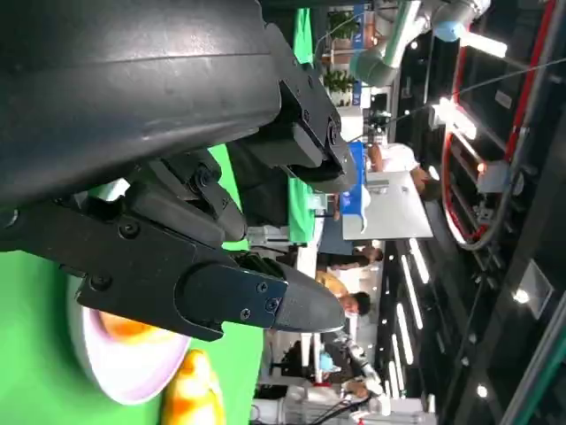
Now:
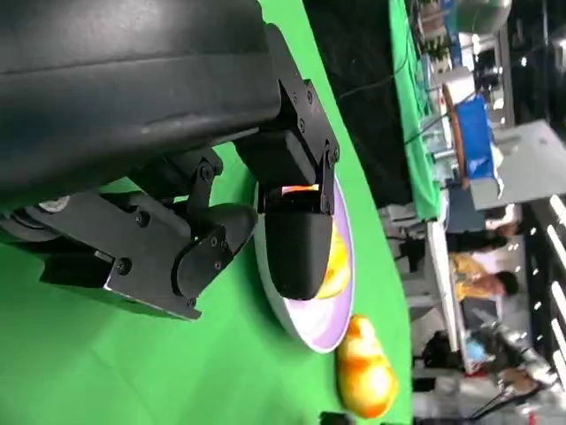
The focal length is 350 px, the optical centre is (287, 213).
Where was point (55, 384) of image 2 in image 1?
out of view
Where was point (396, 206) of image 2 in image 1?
[272, 227]
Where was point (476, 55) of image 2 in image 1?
[373, 95]
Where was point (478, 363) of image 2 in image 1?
[327, 373]
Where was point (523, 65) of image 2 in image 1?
[406, 115]
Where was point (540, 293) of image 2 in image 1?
[388, 312]
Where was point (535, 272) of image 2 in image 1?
[387, 292]
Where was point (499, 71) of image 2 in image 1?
[388, 115]
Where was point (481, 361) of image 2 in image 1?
[330, 371]
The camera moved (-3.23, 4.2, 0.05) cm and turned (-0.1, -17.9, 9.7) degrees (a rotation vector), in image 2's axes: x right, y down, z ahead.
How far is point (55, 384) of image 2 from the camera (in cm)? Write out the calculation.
In image 1: out of view, so can't triangulate
Depth by eye ≈ 12.4 cm
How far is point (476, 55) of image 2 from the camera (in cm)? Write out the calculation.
In image 1: (373, 95)
Lens distortion: small
With the camera's turn undone = (373, 95) rotated by (0.1, 17.9, -9.7) degrees = (477, 54)
Parallax in x = 477 - 476 = 1 px, too small to triangulate
Depth by eye ≈ 508.8 cm
